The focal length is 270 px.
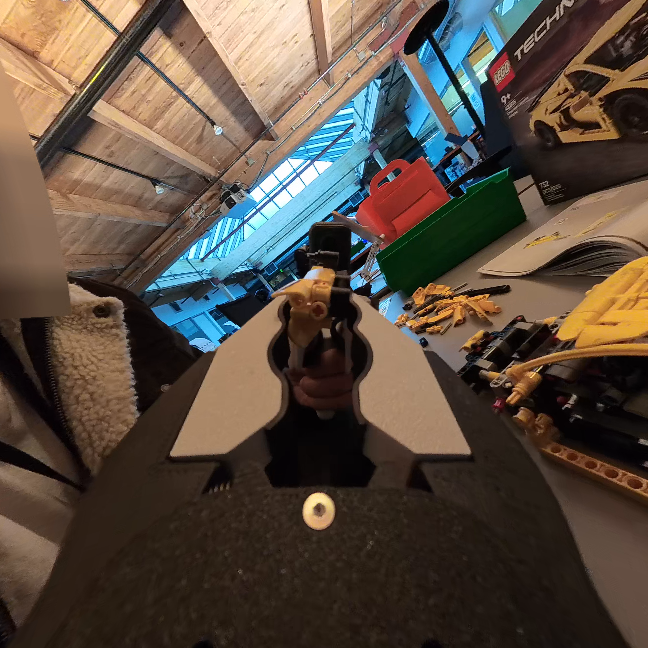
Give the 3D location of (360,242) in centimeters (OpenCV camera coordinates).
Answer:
(48.2, -108.8, 361.4)

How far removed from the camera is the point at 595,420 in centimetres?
14.2

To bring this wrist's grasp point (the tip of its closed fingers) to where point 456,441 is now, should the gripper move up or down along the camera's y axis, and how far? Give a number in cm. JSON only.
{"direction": "down", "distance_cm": 4.3}

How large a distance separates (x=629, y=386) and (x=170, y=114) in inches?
182.15

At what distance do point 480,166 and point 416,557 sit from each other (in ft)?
4.126

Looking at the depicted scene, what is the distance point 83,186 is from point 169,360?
4.558 metres

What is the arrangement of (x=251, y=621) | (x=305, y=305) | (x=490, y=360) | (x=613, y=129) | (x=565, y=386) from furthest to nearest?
(x=613, y=129), (x=490, y=360), (x=565, y=386), (x=305, y=305), (x=251, y=621)

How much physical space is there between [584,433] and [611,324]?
6.7 cm

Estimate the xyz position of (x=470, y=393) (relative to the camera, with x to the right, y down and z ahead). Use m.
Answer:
(0.042, 0.020, 0.078)

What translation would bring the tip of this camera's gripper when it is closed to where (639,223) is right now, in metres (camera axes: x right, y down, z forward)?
(0.257, -0.067, 0.069)

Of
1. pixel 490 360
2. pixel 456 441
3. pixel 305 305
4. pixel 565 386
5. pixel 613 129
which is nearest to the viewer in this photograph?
pixel 456 441

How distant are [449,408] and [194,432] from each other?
6.6cm

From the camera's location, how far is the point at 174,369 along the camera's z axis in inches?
13.80

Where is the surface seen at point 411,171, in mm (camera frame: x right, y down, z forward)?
(329, -573, 1025)

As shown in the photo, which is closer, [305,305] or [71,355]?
[305,305]

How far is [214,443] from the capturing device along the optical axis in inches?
2.56

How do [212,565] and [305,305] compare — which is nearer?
[212,565]

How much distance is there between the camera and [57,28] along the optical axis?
2058 mm

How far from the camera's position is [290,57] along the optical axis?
3822 mm

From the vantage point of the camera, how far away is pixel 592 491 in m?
0.131

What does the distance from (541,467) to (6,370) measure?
1.373ft

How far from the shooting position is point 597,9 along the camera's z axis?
1.022 ft

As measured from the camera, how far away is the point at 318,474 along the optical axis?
0.240 m

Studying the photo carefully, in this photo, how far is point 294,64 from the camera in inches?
156.46

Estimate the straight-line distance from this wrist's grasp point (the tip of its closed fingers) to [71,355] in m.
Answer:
0.261

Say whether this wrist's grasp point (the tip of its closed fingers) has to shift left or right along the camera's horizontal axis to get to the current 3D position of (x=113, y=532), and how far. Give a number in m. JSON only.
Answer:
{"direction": "left", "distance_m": 0.038}

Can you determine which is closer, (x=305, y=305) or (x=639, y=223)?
(x=305, y=305)
